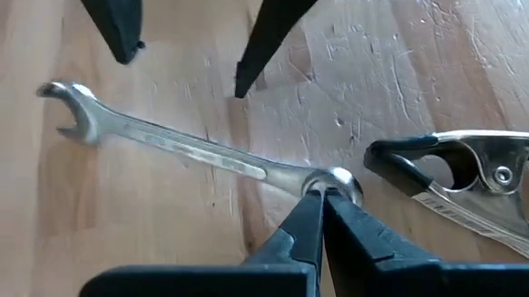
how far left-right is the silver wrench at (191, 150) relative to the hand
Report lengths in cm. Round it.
left by 6 cm
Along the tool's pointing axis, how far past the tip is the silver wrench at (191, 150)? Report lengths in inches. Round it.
1 in
